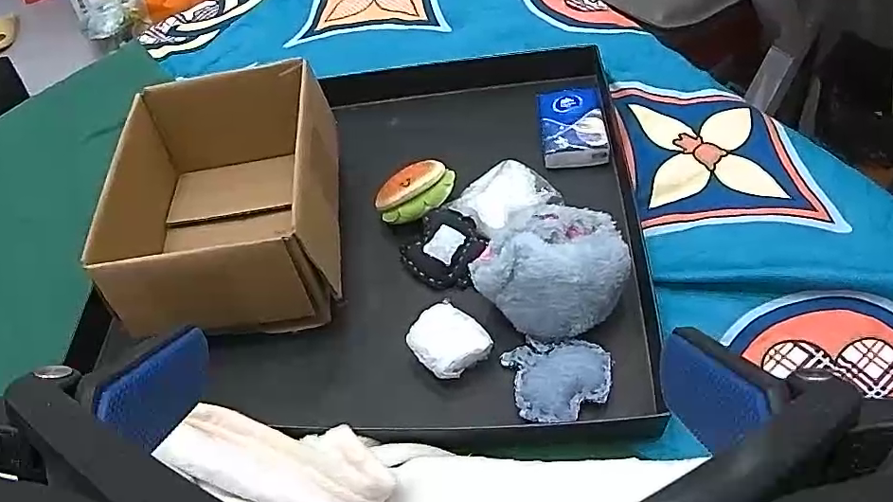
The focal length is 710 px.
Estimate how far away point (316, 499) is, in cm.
34.8
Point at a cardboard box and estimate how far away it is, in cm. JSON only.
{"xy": [214, 224], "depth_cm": 57.0}
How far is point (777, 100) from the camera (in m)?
0.88
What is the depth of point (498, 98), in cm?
63.6
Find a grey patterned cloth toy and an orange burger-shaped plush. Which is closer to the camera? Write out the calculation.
Grey patterned cloth toy: at (556, 272), depth ≈ 41.9 cm
Orange burger-shaped plush: at (419, 187), depth ≈ 52.1 cm
Compare the depths: 41.9 < 52.1
Closer to the camera: grey patterned cloth toy
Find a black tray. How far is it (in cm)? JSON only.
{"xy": [351, 370], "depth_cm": 46.0}
